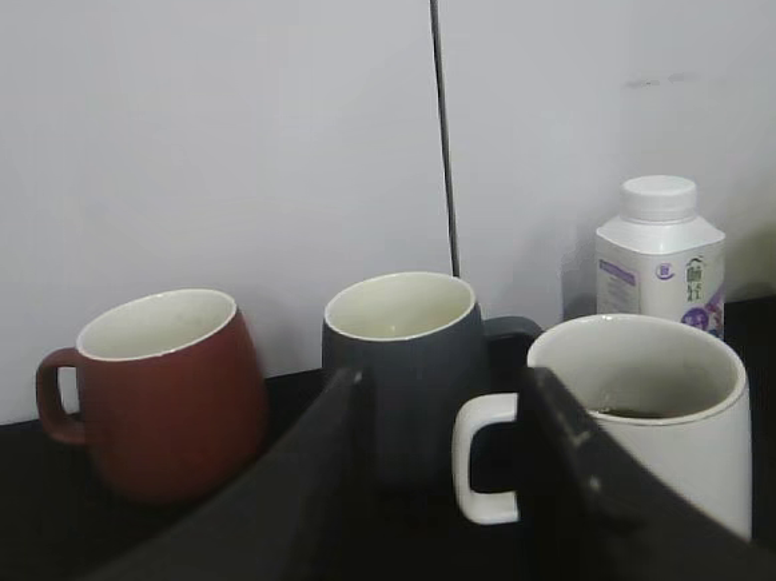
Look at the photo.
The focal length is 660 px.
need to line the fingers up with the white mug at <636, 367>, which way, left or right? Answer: Relative to the gripper, the white mug at <636, 367> is on the right.
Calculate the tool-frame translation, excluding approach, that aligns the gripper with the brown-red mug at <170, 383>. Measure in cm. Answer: In the gripper's frame, pointing the fingers straight at the brown-red mug at <170, 383> calls for a shift of 12.6 cm to the left and 10.1 cm down.
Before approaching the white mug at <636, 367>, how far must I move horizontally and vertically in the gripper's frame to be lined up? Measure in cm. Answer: The in-plane displacement from the gripper axis to the white mug at <636, 367> amounts to 8.0 cm to the right and 6.7 cm down.
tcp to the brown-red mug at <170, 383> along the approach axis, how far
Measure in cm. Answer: The along-axis distance from the fingertips to the brown-red mug at <170, 383> works out to 16.8 cm.
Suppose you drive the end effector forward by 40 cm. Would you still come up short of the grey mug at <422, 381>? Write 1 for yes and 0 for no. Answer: 0
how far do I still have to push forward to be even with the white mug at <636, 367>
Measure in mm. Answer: Depth-wise, along the approach, the white mug at <636, 367> lies in front of the fingers by 128 mm.
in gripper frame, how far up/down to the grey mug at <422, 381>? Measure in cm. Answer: The up/down move of the end effector in its own frame that lines it up with the grey mug at <422, 381> is 9.4 cm down.
